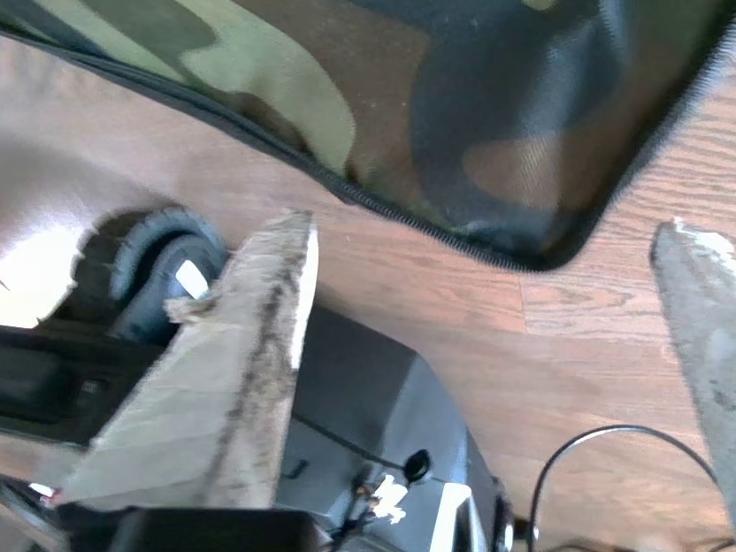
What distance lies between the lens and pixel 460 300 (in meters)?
0.526

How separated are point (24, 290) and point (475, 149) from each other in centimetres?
79.5

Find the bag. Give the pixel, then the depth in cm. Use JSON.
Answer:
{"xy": [436, 84], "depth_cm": 18.8}

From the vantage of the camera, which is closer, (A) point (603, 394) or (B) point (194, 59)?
(B) point (194, 59)

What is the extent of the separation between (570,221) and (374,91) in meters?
0.084

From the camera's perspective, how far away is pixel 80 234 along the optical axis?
26.12 inches

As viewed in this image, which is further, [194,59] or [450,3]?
[194,59]

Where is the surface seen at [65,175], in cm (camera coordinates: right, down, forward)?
(-29.2, -9.8, 59.3)

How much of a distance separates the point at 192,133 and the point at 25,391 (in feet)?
0.735

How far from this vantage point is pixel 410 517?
0.466 meters

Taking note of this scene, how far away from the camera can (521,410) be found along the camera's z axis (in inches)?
24.95

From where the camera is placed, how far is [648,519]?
28.93 inches

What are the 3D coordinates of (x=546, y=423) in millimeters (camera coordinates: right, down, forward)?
(206, 170, 640)

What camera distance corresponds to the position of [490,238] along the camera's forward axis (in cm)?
22.3

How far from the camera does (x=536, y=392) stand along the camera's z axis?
23.60 inches

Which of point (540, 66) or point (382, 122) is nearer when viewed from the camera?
point (540, 66)

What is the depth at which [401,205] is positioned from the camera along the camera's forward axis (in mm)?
232
